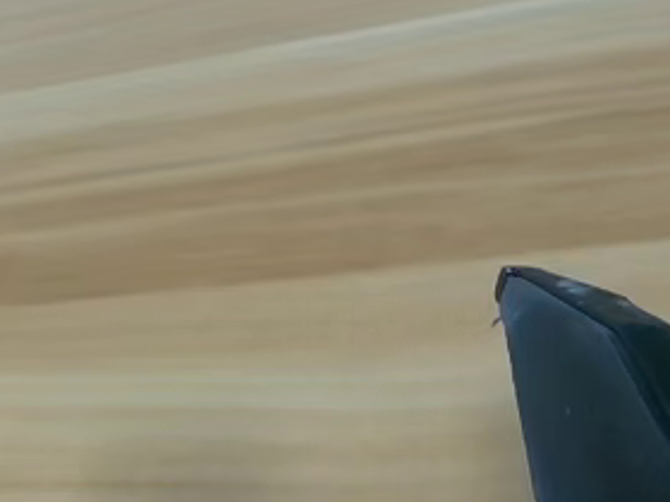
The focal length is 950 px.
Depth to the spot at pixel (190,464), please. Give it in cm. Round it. 18 cm.
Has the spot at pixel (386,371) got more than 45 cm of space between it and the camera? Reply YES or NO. NO.
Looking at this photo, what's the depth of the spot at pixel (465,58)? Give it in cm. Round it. 25 cm.
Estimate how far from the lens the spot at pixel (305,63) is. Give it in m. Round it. 0.26 m.
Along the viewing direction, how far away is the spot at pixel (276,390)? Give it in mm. 192 mm.
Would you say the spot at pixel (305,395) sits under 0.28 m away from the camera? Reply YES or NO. YES.
